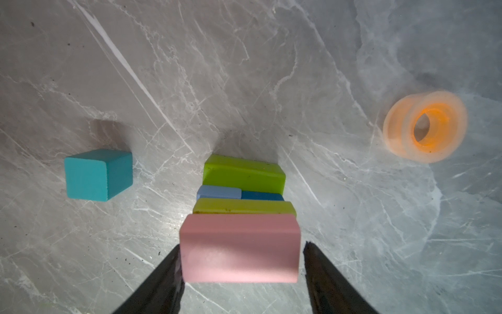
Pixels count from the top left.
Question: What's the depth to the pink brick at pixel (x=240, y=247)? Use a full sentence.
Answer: Looking through the camera, the pink brick at pixel (x=240, y=247) is about 87 mm away.

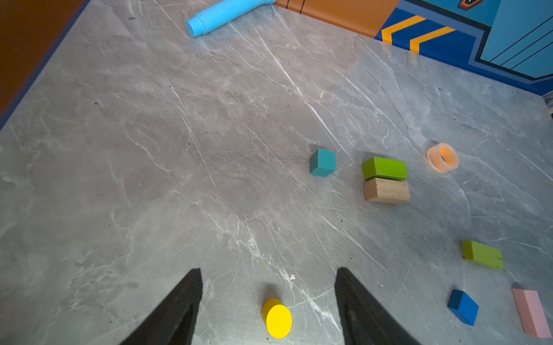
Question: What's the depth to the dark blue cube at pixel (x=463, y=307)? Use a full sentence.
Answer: Looking through the camera, the dark blue cube at pixel (x=463, y=307) is about 282 mm away.

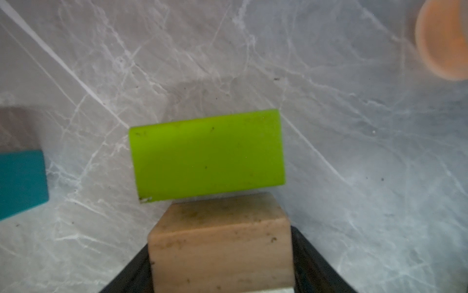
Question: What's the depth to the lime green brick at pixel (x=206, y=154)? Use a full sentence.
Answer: Looking through the camera, the lime green brick at pixel (x=206, y=154) is about 64 mm away.

